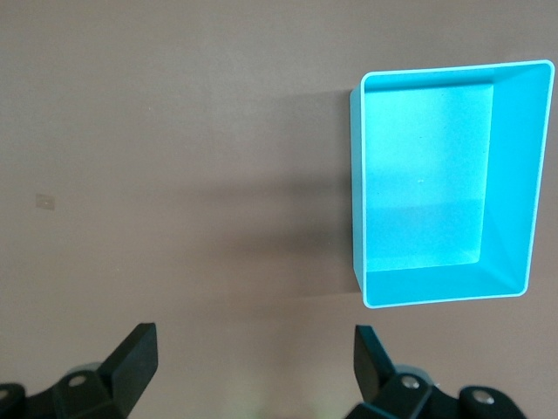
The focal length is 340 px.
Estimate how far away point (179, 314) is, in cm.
58.7
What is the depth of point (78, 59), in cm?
48.6
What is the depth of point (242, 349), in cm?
60.7
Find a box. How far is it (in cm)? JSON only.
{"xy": [448, 140], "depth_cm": 52.5}
